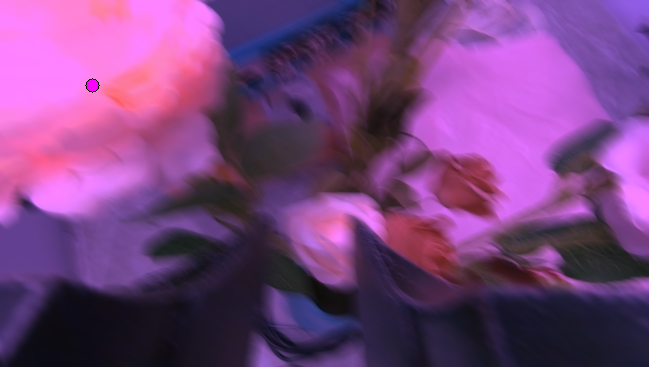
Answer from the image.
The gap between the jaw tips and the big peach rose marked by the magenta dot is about 0.099 meters.
